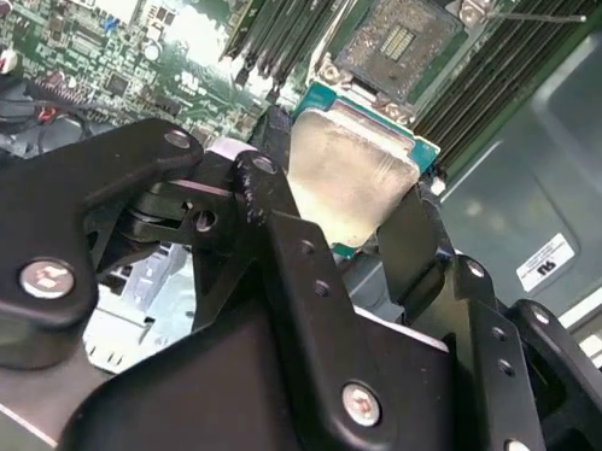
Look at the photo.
**Question:** Please determine how far apart the spot at pixel (308, 218) and the spot at pixel (434, 246) are. Report lengths in cm.
**Answer:** 4.4

**Question:** Depth reading at the spot at pixel (74, 253) in cm?
**Answer:** 6.7

**Question:** Is the spot at pixel (434, 246) or the spot at pixel (316, 327) the nearer one?
**Answer:** spot at pixel (316, 327)

**Question:** The spot at pixel (282, 376) or the spot at pixel (308, 218): which one is farther away from the camera?
**Answer:** spot at pixel (308, 218)

**Question:** How distant is the spot at pixel (27, 270) from the spot at pixel (316, 327) in cm?
**Answer:** 3.9

